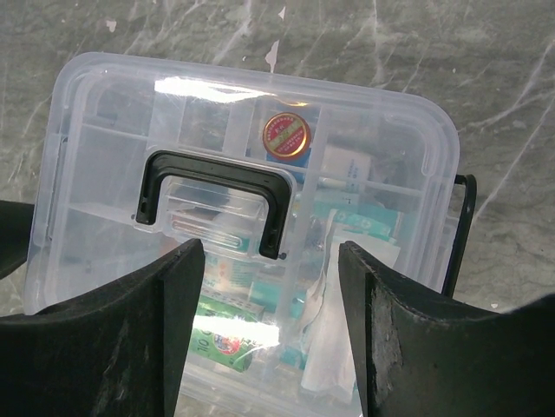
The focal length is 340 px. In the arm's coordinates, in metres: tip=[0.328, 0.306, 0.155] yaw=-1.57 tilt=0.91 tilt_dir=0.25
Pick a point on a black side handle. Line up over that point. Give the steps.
Black side handle: at (266, 184)
Where the gripper would land: (284, 241)
Offset right in the image ≈ -0.009 m
Offset up in the image ≈ 0.027 m
Image right, in the arm's axes = (cos(yaw), sin(yaw)) = (cos(-1.57), sin(-1.57)) = (0.001, -1.000)
Image up, in the arm's axes = (-sin(yaw), cos(yaw)) = (1.000, 0.001)
Move = offset right × image right + offset up × image up = -0.009 × (0.001, -1.000) + 0.027 × (1.000, 0.001) = (0.027, 0.009) m
New position = tip + move = (0.328, 0.306) + (0.027, 0.009) = (0.355, 0.315) m
Length of the move = √(0.027² + 0.009²) = 0.028 m
Lined up before the move (within 0.02 m)? 0.028 ≥ 0.02, so no
